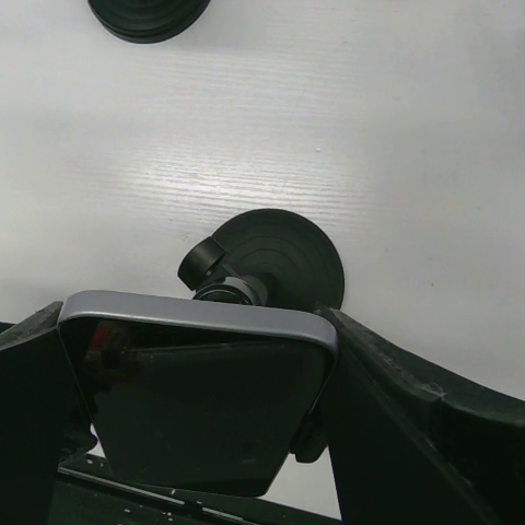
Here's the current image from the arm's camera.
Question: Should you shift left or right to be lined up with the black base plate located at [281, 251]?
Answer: right

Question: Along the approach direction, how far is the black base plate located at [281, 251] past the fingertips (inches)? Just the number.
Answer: 6

